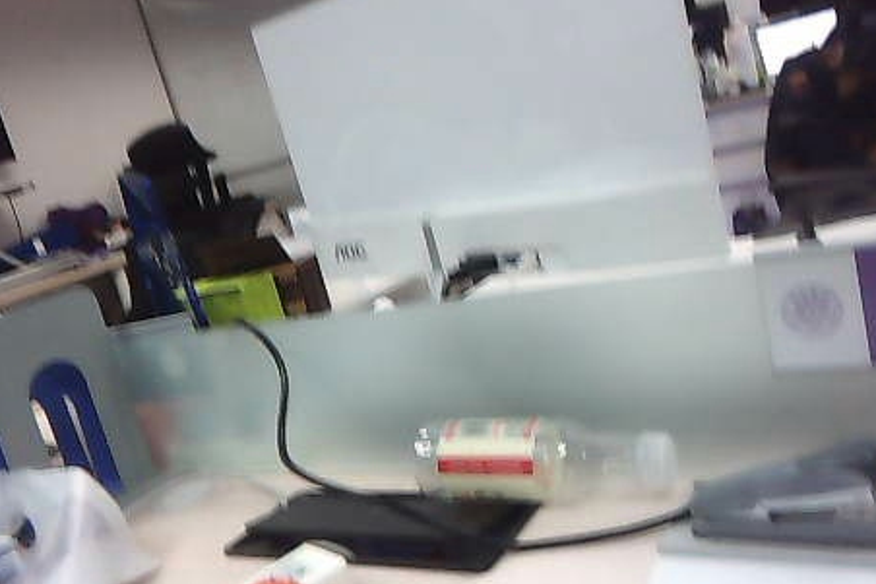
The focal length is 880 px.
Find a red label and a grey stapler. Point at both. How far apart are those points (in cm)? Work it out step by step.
Red label: at (452, 464), depth ~ 69.7 cm
Grey stapler: at (814, 499), depth ~ 53.7 cm
Difference in the image plane ~ 21.2 cm
Depth difference = 69.7 - 53.7 = 16.0 cm
Distance = sqrt(difference in the image plane**2 + depth difference**2) = sqrt(21.2**2 + 16.0**2) = 26.6 cm
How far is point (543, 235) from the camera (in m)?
0.82
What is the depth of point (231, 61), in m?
5.15
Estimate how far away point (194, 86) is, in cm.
495.9
